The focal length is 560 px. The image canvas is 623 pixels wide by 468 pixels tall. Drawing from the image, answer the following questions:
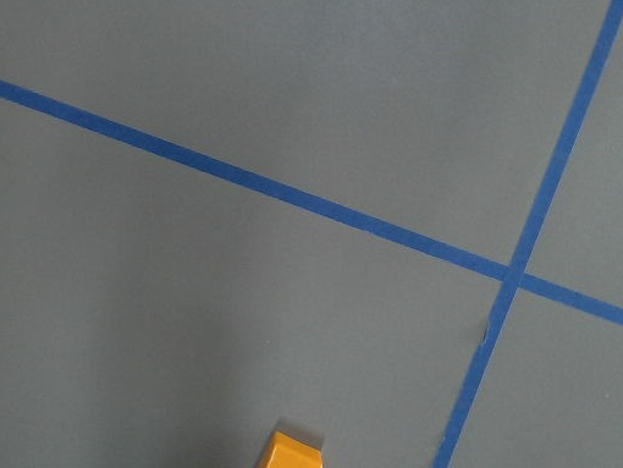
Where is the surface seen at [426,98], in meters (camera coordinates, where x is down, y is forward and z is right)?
(-0.082, 0.345, 0.069)

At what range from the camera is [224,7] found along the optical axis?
33.6 cm

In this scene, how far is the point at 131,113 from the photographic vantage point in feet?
1.10

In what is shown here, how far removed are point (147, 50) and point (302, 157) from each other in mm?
113

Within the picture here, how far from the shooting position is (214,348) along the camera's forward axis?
1.133 ft

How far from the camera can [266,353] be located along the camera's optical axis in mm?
347

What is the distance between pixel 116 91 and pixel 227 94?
0.07 meters

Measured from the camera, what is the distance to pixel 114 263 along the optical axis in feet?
1.11

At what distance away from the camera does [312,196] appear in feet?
1.13

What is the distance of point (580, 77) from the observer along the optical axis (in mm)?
349

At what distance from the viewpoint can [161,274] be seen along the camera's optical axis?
0.34m

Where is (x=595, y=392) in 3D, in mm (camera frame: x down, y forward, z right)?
(98, 358, 175)

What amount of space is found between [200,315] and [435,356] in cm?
14.6

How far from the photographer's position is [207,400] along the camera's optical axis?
0.35 meters

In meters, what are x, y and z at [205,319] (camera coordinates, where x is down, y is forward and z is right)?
(0.053, 0.344, -0.065)

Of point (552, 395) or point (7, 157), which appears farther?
point (552, 395)

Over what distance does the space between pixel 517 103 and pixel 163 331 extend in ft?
0.84

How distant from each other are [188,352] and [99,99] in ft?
0.54

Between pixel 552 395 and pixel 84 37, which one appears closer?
pixel 84 37

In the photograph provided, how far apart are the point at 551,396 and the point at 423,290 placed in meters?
0.10
